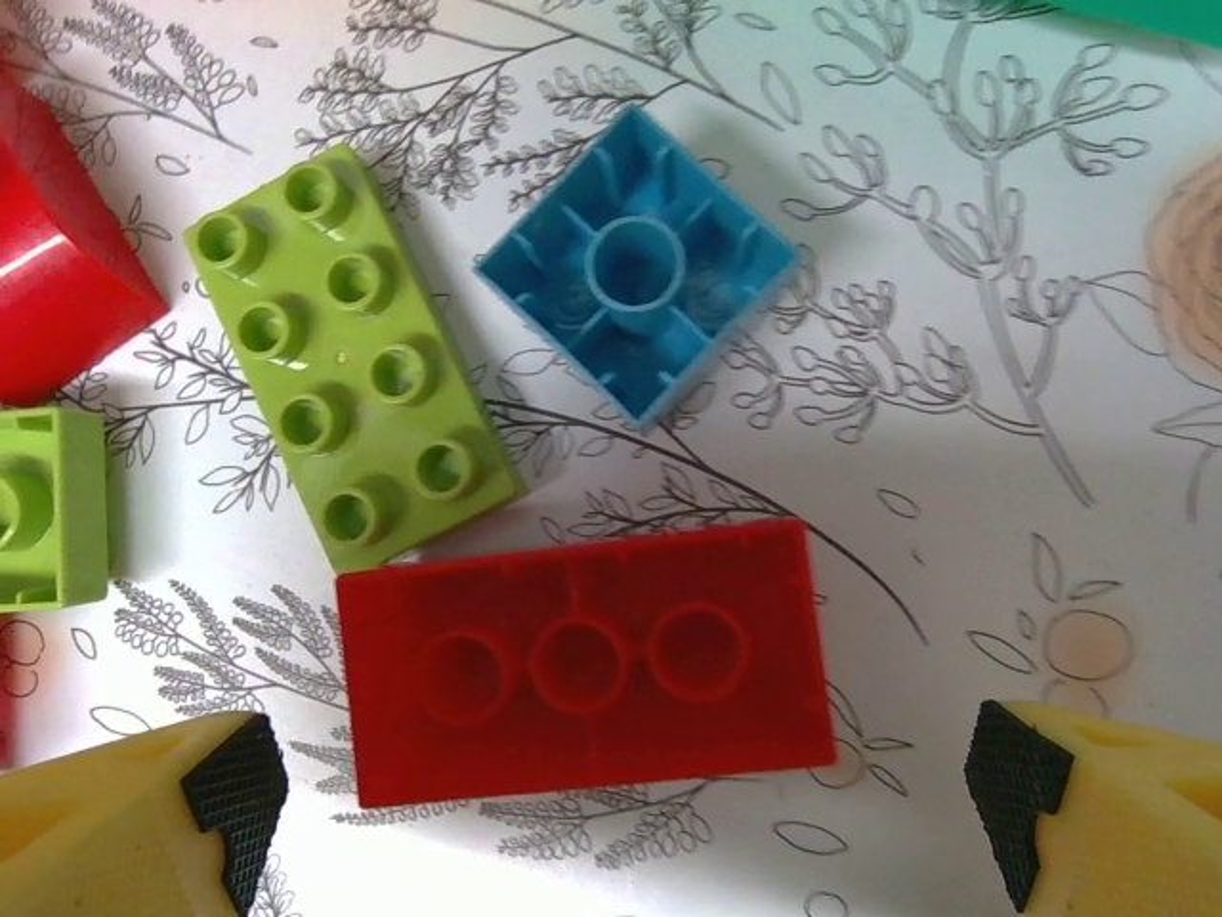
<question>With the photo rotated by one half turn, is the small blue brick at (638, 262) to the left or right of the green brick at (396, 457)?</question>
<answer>left</answer>
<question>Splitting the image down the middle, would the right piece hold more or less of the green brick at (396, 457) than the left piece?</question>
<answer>less</answer>
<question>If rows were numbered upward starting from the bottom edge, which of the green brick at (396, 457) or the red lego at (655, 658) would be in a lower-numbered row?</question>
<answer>the red lego</answer>
